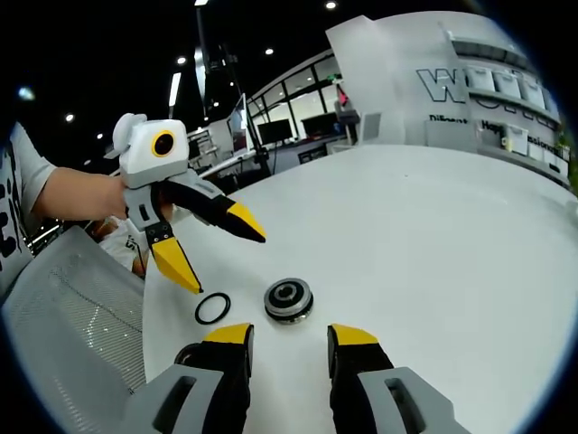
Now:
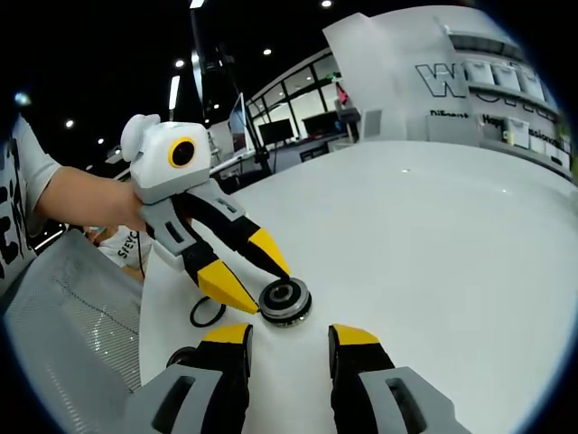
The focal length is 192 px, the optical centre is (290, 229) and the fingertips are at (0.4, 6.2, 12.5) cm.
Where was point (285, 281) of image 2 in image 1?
[289, 281]
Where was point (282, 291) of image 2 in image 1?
[286, 290]
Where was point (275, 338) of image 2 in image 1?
[278, 335]
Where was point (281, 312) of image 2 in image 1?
[284, 310]
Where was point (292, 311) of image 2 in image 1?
[294, 310]
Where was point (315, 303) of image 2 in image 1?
[316, 302]
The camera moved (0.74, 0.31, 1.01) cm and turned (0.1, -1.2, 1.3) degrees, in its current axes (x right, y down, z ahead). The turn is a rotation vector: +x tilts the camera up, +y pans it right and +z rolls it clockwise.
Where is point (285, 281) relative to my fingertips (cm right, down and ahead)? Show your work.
Match in image 1: (289, 281)
Lens distortion: small
Without the rotation = (289, 281) rotated by (-0.1, 1.2, -1.3) degrees = (294, 281)
Shift in x = 294 - 285 = 9 px, too small to triangulate
Depth by eye ≈ 15.6 cm
Right of the camera ≈ -0.4 cm
Down from the camera ≈ 4.4 cm
From the fingertips = (right, down, depth) - fingertips = (-0.4, 4.4, 15.6) - (0.4, 6.2, 12.5) = (-0.8, -1.8, 3.1) cm
Between the fingers? no
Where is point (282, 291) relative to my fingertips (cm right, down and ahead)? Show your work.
Match in image 1: (286, 290)
Lens distortion: small
Without the rotation = (286, 290) rotated by (-0.1, 1.2, -1.3) degrees = (291, 290)
Shift in x = 291 - 282 = 9 px, too small to triangulate
Depth by eye ≈ 14.8 cm
Right of the camera ≈ -0.7 cm
Down from the camera ≈ 5.0 cm
From the fingertips = (right, down, depth) - fingertips = (-0.7, 5.0, 14.8) - (0.4, 6.2, 12.5) = (-1.1, -1.2, 2.3) cm
Between the fingers? no
